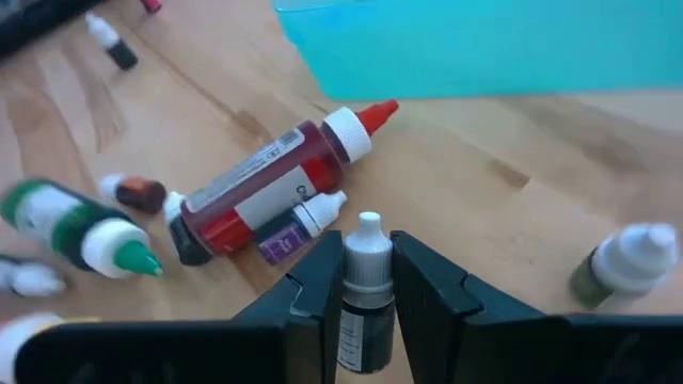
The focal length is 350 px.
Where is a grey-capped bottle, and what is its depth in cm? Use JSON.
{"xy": [630, 261], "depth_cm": 10.2}
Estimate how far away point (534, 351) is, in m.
0.043
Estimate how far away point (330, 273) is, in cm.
7.6
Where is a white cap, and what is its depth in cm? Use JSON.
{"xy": [368, 240], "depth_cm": 9.8}
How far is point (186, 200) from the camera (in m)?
0.165
